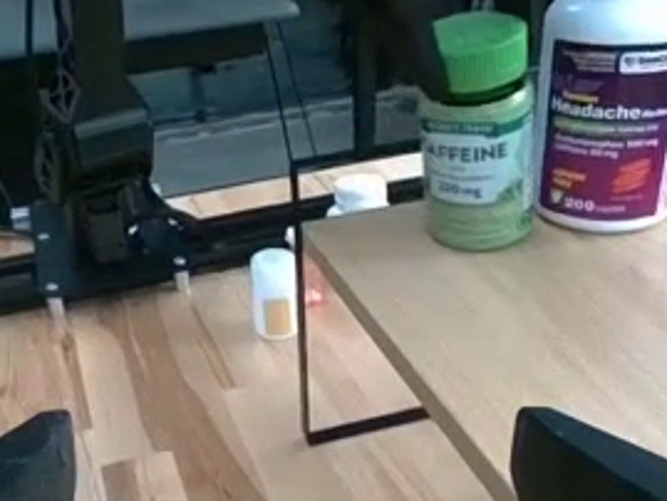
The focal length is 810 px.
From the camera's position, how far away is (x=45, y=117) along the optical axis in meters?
0.606

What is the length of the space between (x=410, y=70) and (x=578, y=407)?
0.528ft

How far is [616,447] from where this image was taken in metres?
0.096

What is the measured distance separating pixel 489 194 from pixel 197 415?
0.835 feet

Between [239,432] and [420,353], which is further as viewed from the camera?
[239,432]

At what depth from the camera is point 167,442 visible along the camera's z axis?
0.499 metres

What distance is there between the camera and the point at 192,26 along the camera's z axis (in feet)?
3.497

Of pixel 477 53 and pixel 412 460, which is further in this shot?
pixel 412 460

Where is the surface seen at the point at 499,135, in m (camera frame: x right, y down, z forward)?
(0.070, -0.049, 0.364)

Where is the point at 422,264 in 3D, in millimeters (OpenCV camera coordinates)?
(40, 7, 382)

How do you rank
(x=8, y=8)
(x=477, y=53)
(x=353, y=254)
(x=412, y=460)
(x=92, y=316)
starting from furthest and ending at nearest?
(x=8, y=8)
(x=92, y=316)
(x=412, y=460)
(x=353, y=254)
(x=477, y=53)

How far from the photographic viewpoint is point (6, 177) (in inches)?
39.71

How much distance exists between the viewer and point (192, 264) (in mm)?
702

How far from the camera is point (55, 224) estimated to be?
2.391ft

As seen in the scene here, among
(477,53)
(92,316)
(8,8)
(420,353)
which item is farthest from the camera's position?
(8,8)

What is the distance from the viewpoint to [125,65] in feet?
1.945

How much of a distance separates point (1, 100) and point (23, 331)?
450 millimetres

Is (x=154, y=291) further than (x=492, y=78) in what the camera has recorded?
Yes

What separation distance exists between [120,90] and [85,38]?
0.159 feet

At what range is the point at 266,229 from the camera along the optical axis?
0.755m

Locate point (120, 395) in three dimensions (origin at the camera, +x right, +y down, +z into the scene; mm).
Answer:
(-149, 101, 544)

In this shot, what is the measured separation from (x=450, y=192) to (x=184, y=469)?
0.232 meters

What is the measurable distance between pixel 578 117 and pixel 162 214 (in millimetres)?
438
